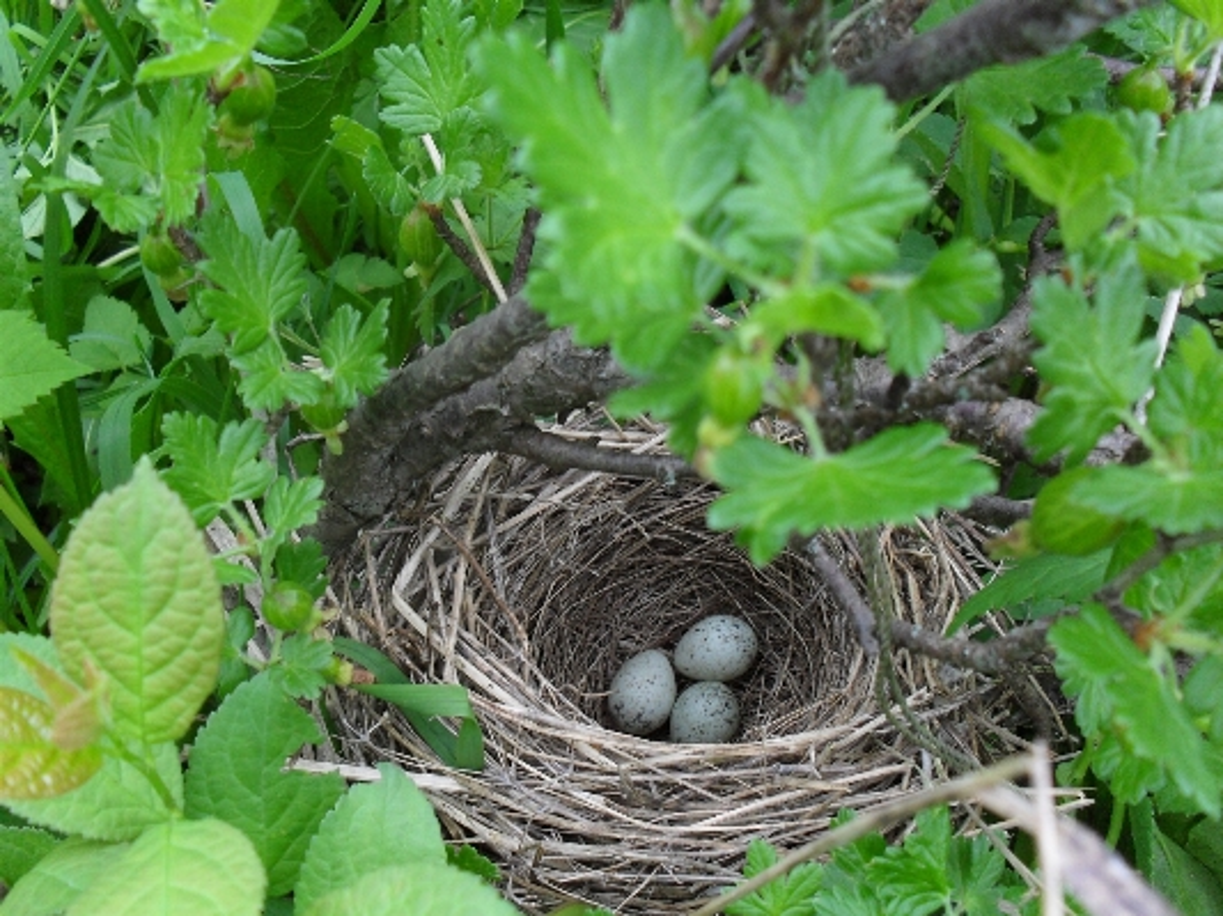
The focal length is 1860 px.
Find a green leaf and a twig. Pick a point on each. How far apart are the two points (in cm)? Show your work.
Green leaf: at (616, 177), depth ≈ 29.8 cm
Twig: at (593, 458), depth ≈ 47.0 cm
Gap across the image ≈ 4.5 cm
Depth gap = 47.0 - 29.8 = 17.2 cm
Total distance = √(gap across the image² + depth gap²) = √(4.5² + 17.2²) = 17.8 cm
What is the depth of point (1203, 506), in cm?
32.9
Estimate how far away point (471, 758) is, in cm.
50.4
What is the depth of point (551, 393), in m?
0.45
